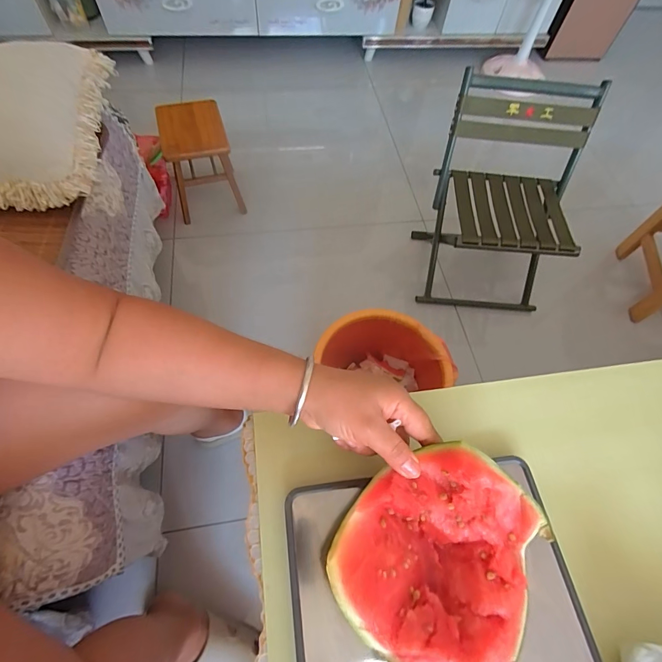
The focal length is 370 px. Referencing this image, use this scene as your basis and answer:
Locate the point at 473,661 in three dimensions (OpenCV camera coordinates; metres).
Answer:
(0.098, 0.227, 0.253)

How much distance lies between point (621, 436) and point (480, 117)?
0.796 metres

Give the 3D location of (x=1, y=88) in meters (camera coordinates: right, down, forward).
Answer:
(-0.489, -0.361, 0.546)

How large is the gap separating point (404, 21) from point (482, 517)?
6.907 feet

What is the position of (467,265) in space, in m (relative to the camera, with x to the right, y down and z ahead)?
(0.509, -0.246, 1.371)

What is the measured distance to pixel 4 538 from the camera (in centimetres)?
41.3

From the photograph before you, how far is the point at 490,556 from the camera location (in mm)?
289

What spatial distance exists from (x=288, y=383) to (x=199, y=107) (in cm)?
103.3

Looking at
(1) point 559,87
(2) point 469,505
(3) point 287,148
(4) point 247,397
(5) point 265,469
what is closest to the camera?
(2) point 469,505

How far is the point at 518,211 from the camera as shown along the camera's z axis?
3.427 ft

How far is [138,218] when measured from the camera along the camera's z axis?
31.23 inches

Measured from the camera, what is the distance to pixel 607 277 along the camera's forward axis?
127.8cm

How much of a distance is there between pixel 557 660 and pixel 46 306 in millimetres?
480

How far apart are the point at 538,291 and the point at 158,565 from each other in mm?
1528

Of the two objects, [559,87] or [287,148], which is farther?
[287,148]

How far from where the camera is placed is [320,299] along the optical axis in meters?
1.309

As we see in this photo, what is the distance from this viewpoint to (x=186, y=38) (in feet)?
4.841

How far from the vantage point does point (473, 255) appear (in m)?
1.346

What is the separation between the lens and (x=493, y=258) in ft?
4.317

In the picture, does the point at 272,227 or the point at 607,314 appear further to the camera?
the point at 607,314

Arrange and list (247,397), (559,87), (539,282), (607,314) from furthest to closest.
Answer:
1. (539,282)
2. (607,314)
3. (559,87)
4. (247,397)

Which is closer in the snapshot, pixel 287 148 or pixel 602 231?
pixel 602 231

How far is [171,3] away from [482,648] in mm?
1950
